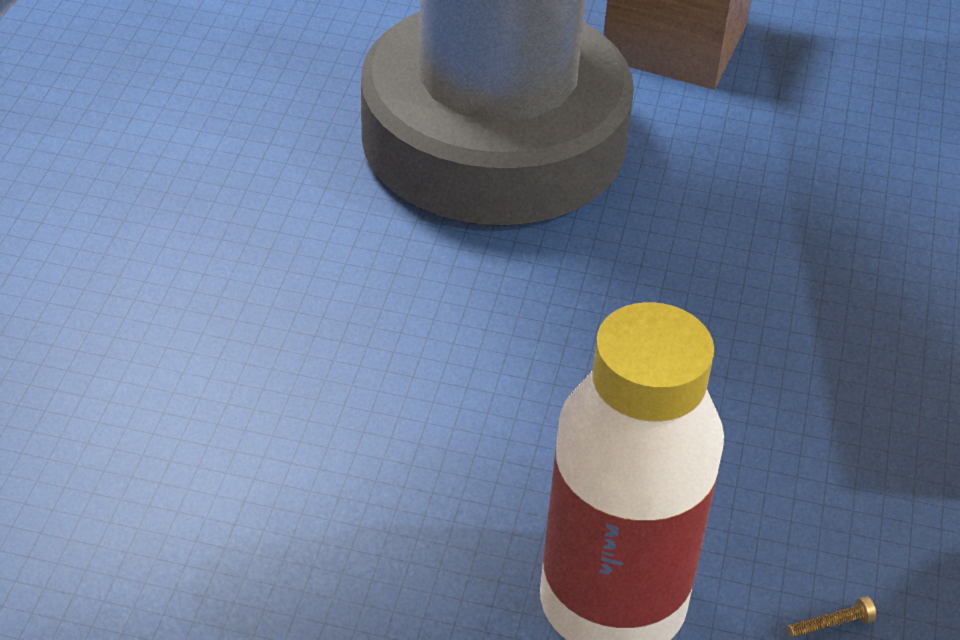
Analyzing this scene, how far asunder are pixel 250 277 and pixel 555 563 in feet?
0.578

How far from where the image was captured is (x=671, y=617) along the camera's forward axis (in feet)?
1.637

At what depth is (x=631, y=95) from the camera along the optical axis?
639 mm

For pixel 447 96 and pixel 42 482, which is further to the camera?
pixel 447 96

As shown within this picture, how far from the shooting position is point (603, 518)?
46.1cm

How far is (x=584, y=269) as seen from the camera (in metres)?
0.618

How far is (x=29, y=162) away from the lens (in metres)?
0.646

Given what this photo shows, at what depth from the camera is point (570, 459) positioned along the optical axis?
0.458 m

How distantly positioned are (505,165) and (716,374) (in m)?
0.104

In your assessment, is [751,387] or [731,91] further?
[731,91]

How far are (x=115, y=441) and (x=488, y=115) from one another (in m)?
0.176

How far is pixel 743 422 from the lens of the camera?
57.0cm

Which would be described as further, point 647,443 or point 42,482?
point 42,482

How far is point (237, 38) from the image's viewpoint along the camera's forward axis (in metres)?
0.705

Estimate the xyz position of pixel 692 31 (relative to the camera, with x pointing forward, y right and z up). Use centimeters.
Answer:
(68.0, 8.3, 11.3)

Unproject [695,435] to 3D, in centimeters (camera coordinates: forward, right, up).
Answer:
(44.9, 5.6, -3.0)

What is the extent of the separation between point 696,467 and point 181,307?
21.9 centimetres

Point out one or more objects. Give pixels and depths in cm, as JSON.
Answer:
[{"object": "bolt", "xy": [855, 612], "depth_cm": 51.2}]
